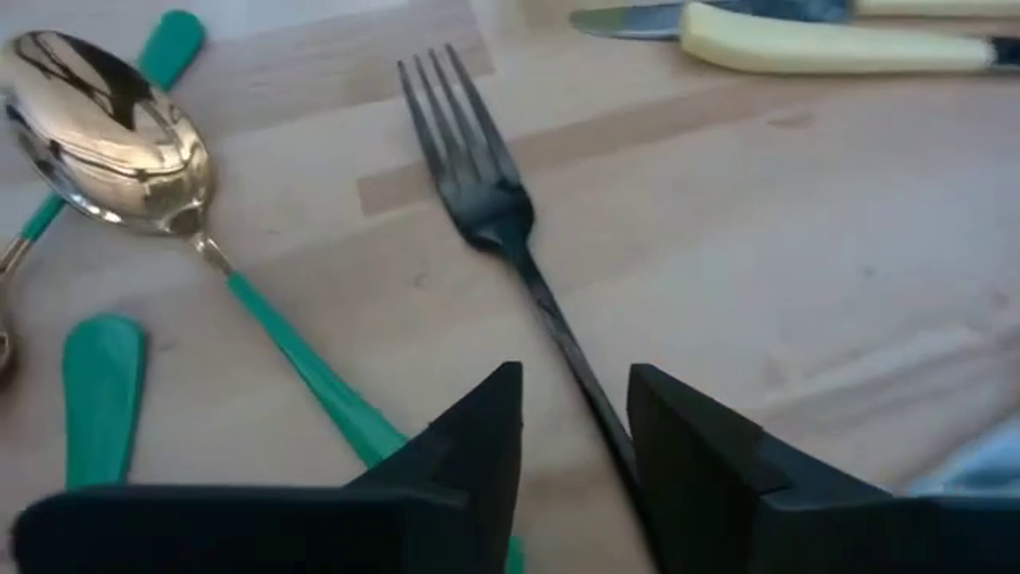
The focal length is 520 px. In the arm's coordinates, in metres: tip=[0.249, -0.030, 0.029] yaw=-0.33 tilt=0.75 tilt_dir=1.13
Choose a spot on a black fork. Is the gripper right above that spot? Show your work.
Black fork: at (485, 190)
Going straight down, the gripper lands at: (536, 414)
Gap right in the image ≈ -0.016 m
Gap up in the image ≈ 0.071 m
Image right, in the arm's axes = (cos(yaw), sin(yaw)) = (cos(-0.33), sin(-0.33)) = (0.946, -0.324)
Image up, in the arm's axes = (-sin(yaw), cos(yaw)) = (0.324, 0.946)
Move = gap right × image right + gap up × image up = -0.016 × (0.946, -0.324) + 0.071 × (0.324, 0.946) = (0.008, 0.072) m
New position = tip + move = (0.249, -0.030) + (0.008, 0.072) = (0.257, 0.042) m
Length of the move = √(0.008² + 0.072²) = 0.072 m
Lined up (within 0.02 m)? 0.072 ≥ 0.02, so no
